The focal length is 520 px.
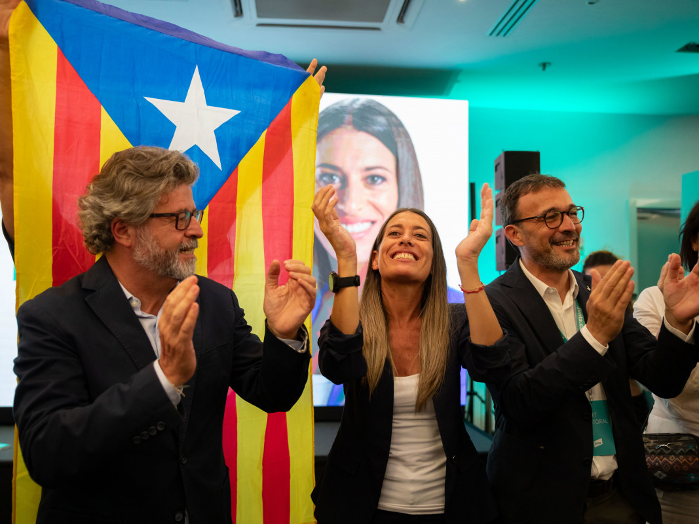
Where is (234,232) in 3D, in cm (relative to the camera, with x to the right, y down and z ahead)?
(-45, -11, 205)

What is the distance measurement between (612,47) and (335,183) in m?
3.13

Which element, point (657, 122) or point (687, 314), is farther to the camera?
point (657, 122)

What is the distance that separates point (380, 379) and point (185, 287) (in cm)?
79

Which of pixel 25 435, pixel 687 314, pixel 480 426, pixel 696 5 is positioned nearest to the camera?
pixel 25 435

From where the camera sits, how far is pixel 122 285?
5.10 feet

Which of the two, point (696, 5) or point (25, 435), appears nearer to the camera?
point (25, 435)

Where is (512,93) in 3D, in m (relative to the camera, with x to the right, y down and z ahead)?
(2.04, -2.11, 6.57)

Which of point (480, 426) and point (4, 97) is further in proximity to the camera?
point (480, 426)

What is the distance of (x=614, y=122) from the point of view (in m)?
7.32

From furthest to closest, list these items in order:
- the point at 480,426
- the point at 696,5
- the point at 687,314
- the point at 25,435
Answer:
1. the point at 480,426
2. the point at 696,5
3. the point at 687,314
4. the point at 25,435

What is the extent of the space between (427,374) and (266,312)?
60 centimetres

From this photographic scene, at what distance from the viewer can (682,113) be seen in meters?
7.37

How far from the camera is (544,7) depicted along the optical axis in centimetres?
457

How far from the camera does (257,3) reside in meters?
4.52

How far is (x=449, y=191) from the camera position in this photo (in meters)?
5.35

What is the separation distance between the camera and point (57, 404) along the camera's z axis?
4.11ft

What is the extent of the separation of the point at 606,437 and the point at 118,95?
6.86ft

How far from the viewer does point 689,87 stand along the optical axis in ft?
20.9

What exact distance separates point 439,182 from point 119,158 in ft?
13.5

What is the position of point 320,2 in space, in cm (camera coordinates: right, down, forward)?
(-25, -222, 448)

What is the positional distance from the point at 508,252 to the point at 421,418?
2.08 metres

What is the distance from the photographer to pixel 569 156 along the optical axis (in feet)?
23.8
